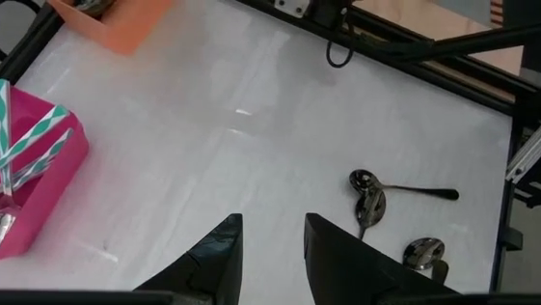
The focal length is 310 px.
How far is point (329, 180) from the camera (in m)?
0.45
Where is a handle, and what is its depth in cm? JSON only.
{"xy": [59, 112], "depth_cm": 34.1}
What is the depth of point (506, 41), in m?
0.41
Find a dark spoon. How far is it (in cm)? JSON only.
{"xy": [371, 202], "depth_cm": 41.9}
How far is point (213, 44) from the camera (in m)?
0.49
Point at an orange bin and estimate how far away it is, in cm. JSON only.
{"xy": [121, 30], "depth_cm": 44.0}
